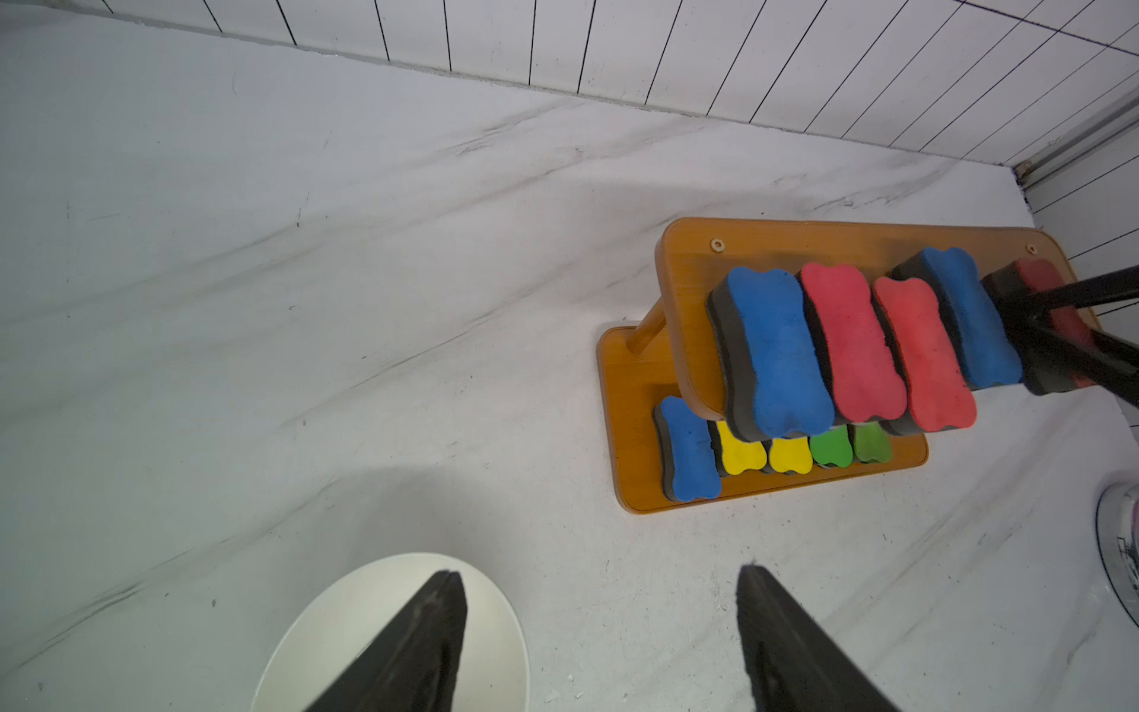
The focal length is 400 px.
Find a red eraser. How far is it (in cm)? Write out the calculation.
Location: (868, 387)
Opposite edges: (826, 267), (877, 417)
Size in pixels = √((877 − 826)² + (417 − 267)²) = 158 px
True size ≈ 6.6 cm
Distance = focal length × true size ÷ size in pixels = 400 × 6.6 ÷ 158 = 16.7 cm
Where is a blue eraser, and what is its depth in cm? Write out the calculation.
Location: (690, 478)
Opposite edges: (661, 451), (711, 444)
Size in pixels = √((711 − 661)² + (451 − 444)²) = 50 px
True size ≈ 3.6 cm
Distance = focal length × true size ÷ size in pixels = 400 × 3.6 ÷ 50 = 28.8 cm
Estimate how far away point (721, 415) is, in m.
0.174
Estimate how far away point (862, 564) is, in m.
0.323
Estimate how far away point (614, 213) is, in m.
0.372
